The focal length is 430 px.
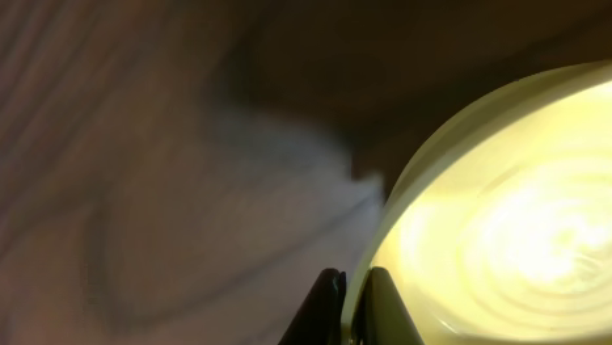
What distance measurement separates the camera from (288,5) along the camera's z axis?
100 mm

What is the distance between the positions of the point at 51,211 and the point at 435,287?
0.128 metres

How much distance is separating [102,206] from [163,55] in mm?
59

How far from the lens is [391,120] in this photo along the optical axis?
0.351 feet

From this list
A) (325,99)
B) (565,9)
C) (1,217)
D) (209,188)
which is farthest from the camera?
(1,217)

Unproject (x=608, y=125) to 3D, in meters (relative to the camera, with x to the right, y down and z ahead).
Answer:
(0.070, -0.011, 0.091)

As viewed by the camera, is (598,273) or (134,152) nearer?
(598,273)

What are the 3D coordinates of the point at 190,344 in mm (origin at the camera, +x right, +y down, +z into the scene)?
(-43, 64, 168)

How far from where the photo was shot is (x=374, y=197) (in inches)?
4.68

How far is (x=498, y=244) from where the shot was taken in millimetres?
111

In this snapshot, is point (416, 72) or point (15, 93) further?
point (15, 93)

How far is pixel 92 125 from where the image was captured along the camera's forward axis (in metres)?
0.131

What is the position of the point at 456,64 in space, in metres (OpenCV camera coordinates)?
(0.036, -0.025, 0.097)

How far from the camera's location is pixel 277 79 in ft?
0.360

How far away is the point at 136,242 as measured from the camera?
0.149 m

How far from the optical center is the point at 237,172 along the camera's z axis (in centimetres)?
12.6

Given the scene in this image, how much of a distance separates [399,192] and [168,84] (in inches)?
2.72

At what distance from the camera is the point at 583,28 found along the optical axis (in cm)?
8.6

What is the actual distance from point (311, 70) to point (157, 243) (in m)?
0.081

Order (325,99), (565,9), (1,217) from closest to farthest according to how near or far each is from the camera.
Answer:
(565,9)
(325,99)
(1,217)

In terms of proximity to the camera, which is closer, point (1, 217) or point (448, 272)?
point (448, 272)

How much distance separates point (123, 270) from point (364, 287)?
4.15 inches

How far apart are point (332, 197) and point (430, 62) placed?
4.7 cm
